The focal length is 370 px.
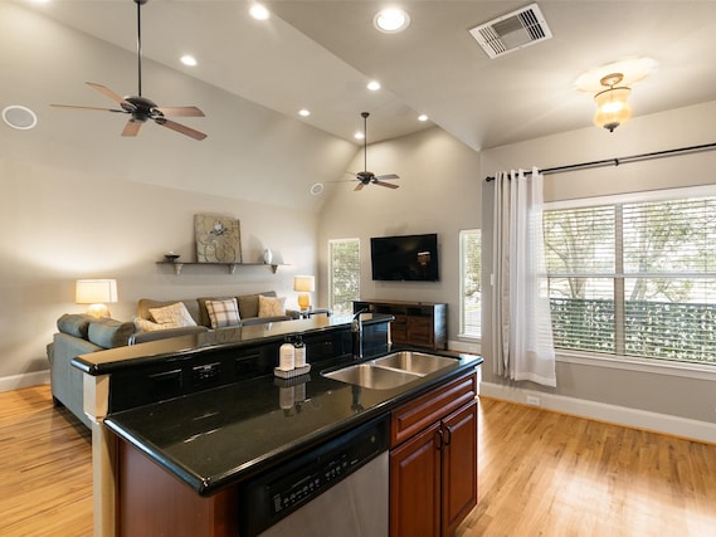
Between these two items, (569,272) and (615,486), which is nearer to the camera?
(615,486)

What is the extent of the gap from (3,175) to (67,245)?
990 millimetres

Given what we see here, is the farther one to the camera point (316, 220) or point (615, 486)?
point (316, 220)

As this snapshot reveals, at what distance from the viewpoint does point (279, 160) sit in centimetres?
648

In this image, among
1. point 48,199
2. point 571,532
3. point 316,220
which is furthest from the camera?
point 316,220

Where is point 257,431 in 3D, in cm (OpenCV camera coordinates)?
(-31, 51, 117)

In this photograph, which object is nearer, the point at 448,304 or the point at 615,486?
the point at 615,486

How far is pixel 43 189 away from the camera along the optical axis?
480 cm

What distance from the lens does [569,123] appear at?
3.45 meters

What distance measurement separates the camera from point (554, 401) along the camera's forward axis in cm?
368

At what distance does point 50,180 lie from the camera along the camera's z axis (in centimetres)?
484

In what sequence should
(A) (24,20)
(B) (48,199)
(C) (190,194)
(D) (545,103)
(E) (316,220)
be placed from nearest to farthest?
(D) (545,103) < (A) (24,20) < (B) (48,199) < (C) (190,194) < (E) (316,220)

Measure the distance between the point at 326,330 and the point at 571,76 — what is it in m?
2.45

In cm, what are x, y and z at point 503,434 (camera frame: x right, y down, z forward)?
(130, 147, 322)

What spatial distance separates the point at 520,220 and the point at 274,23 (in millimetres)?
3048

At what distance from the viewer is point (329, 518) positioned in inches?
46.8

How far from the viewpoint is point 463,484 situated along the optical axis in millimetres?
1950

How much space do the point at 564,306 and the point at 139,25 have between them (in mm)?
4784

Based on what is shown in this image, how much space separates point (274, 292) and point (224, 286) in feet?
3.15

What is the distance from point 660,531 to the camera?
200cm

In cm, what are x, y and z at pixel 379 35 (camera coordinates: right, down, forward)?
(13, -136, 217)

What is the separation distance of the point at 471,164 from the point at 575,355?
350cm

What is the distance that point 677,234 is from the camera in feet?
10.3
